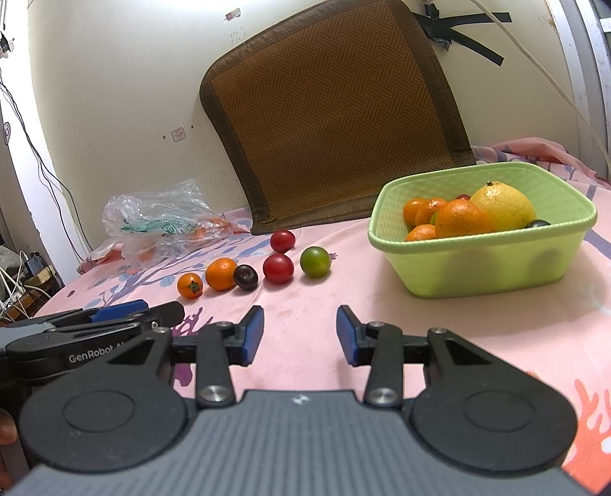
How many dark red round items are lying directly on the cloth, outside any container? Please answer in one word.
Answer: Two
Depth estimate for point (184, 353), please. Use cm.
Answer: roughly 8.5 centimeters
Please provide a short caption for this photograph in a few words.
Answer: Gripper facing assorted fruit and a basket
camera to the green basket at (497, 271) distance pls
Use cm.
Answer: roughly 14.8 centimeters
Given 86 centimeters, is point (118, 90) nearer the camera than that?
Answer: yes
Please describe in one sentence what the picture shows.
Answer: A black and grey robotic gripper faces a patterned pink cloth on which rest several small round fruits, a crumpled clear plastic bag and a light green basket of fruit, with a brown woven panel leaning against the wall behind.
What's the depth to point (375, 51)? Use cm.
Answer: roughly 34.3 centimeters
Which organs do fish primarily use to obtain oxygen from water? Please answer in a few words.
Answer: Their gills
